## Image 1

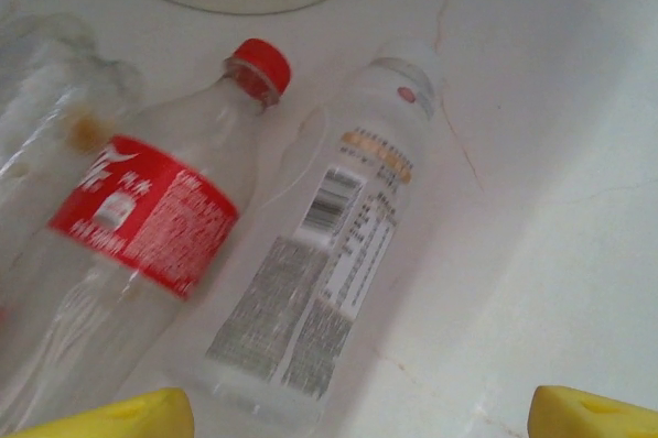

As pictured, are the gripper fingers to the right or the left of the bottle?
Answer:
right
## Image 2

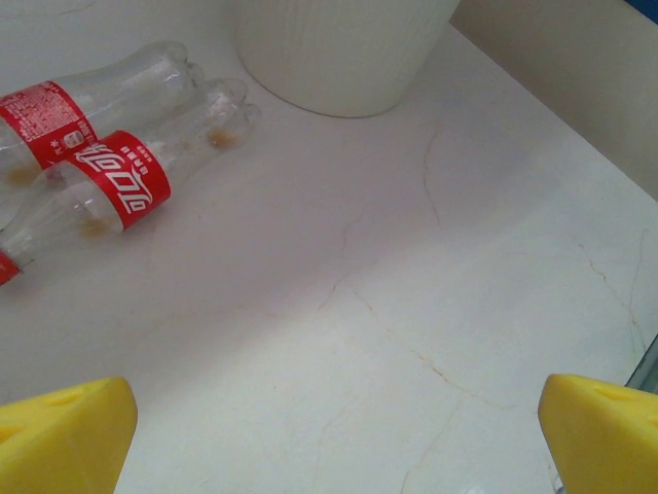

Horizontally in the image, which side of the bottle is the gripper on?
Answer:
right
